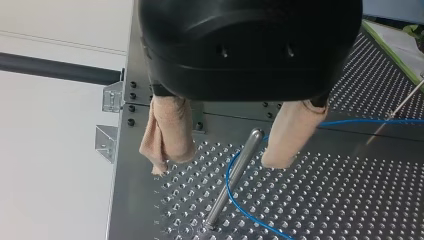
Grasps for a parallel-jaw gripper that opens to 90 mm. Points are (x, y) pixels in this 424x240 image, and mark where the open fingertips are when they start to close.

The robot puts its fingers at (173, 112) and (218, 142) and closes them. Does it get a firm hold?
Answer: No

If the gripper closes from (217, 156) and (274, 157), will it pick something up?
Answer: Yes

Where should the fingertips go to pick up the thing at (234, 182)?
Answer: [[228, 155], [263, 164]]

